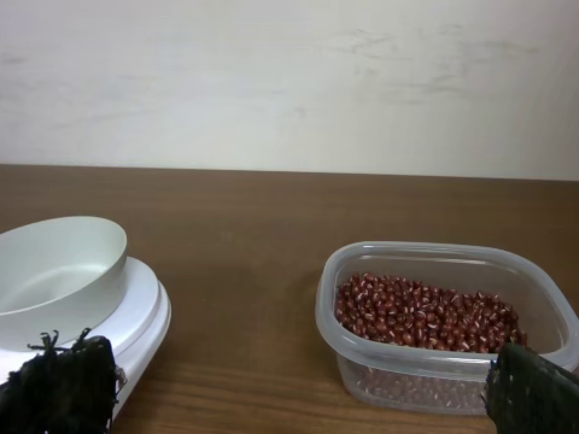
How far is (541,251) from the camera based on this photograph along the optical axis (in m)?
0.419

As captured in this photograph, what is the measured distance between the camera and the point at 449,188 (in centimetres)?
56.3

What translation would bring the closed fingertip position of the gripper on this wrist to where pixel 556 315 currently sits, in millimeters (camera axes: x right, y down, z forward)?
(166, 28, 145)

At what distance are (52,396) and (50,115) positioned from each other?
27.95 inches

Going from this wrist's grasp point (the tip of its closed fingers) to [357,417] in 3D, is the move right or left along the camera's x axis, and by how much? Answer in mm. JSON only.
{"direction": "right", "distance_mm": 42}

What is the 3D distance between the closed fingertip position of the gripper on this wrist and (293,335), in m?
0.243

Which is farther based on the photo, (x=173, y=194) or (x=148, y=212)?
(x=173, y=194)

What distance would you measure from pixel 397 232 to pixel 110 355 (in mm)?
409

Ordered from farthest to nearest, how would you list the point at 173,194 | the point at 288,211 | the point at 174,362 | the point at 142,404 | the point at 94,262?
the point at 173,194, the point at 288,211, the point at 94,262, the point at 174,362, the point at 142,404

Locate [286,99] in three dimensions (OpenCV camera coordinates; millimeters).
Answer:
(-4, -176, 586)

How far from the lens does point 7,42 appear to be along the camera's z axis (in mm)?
611

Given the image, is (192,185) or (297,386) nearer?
(297,386)

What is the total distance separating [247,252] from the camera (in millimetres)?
441

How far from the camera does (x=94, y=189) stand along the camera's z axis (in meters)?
0.605

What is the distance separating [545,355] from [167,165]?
1.962ft

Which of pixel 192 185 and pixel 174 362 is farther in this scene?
pixel 192 185

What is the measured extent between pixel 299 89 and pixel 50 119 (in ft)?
1.383

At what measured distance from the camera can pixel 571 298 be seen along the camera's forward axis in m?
0.353

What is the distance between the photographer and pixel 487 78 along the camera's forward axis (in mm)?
528

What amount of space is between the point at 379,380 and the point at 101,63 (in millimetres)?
598

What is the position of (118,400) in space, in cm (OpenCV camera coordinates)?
(-11.3, 12.2, 26.3)

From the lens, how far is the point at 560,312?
238 mm

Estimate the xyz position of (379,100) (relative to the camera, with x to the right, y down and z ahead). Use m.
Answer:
(0.131, -0.170, 0.565)

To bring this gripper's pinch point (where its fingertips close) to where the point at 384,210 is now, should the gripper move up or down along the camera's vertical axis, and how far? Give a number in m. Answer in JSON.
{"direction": "up", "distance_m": 0.044}

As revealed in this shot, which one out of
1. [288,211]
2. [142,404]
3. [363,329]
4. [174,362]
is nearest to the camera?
[363,329]

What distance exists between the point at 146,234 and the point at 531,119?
0.548 m

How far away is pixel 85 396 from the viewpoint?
0.083 meters
